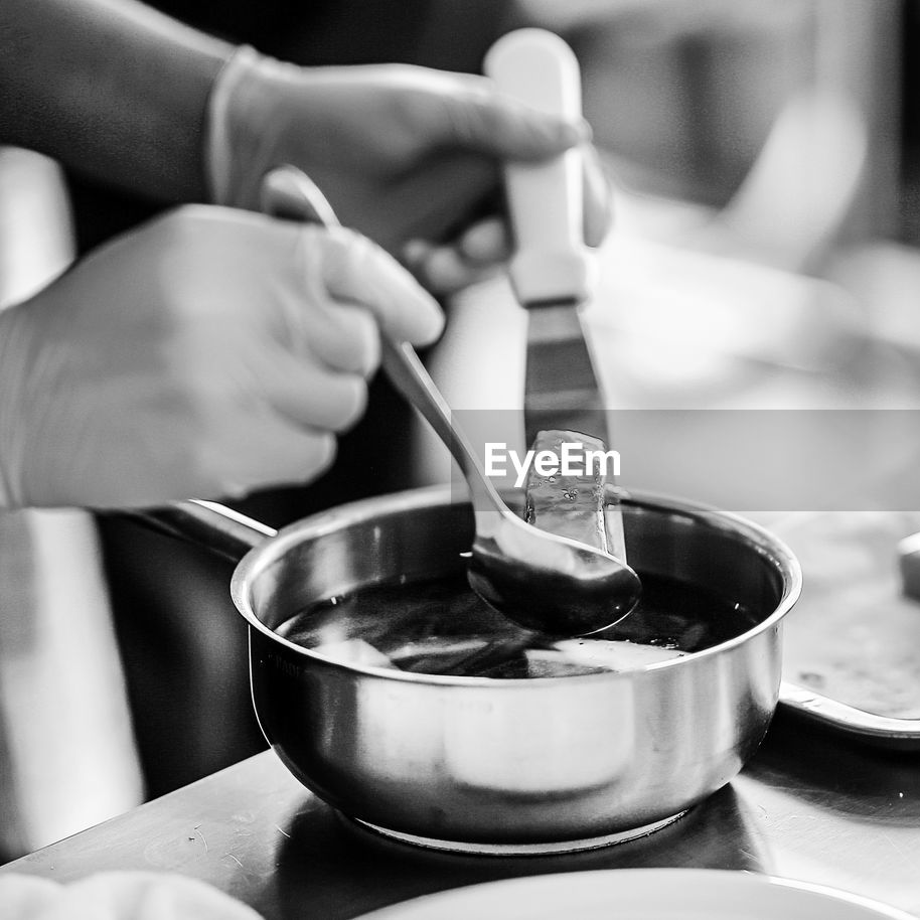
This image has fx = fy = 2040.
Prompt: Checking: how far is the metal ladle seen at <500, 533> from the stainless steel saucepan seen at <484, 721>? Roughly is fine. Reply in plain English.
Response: The distance of the metal ladle seen at <500, 533> from the stainless steel saucepan seen at <484, 721> is about 9 cm.

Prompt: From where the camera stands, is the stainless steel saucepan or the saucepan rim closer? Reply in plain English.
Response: Comparing how far the stainless steel saucepan and the saucepan rim are from the camera, the nearer is the stainless steel saucepan.

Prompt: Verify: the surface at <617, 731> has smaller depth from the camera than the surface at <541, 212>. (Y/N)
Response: Y

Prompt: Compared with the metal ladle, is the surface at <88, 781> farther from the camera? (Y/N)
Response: Y

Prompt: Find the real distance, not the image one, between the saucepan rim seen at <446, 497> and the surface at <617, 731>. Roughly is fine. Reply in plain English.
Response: A straight line from the saucepan rim seen at <446, 497> to the surface at <617, 731> would be 13 cm long.

